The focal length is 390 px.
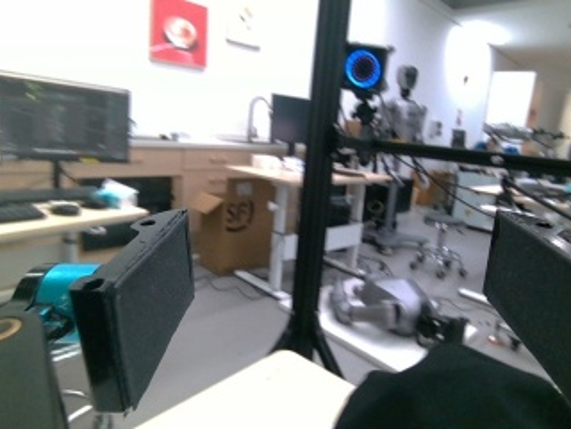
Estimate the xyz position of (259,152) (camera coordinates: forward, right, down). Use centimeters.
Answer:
(316.1, -20.6, -49.9)

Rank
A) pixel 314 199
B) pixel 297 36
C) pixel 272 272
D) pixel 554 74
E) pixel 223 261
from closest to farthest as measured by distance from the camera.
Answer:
pixel 314 199 → pixel 272 272 → pixel 223 261 → pixel 297 36 → pixel 554 74

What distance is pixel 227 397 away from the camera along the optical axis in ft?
1.82

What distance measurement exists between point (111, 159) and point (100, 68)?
145.3 centimetres

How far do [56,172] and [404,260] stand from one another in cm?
266.0

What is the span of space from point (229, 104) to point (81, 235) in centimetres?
173.9

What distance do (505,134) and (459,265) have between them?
240.3 centimetres

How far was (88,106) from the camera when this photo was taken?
1.65 meters

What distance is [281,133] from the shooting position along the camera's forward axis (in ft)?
10.06

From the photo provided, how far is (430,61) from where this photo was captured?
5.22 meters

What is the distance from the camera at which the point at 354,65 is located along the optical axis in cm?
107.1

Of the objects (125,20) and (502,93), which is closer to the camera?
(125,20)

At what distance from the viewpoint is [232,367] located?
1728 mm

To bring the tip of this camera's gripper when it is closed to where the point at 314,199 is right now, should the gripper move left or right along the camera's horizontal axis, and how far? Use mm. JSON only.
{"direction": "right", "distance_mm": 87}

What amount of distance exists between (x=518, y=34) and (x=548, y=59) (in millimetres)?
548

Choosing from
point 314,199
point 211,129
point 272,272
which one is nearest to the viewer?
point 314,199

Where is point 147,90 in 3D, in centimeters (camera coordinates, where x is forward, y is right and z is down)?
(306.1, -107.6, -96.8)

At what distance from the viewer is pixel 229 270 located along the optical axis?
263.5 centimetres

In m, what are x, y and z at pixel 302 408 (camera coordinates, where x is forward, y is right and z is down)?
(0.538, 0.024, 0.270)

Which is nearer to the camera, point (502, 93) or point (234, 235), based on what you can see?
point (234, 235)

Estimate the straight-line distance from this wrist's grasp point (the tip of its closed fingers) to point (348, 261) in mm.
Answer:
2815

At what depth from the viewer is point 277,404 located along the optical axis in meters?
0.54

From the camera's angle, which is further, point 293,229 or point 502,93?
point 502,93

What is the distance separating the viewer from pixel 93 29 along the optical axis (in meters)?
2.75

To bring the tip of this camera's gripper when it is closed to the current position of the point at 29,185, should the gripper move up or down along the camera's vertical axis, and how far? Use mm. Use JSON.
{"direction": "up", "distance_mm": 168}

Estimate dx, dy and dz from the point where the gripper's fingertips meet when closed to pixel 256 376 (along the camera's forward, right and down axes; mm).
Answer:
(495, -60, 245)

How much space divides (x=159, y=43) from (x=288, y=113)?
114.6 cm
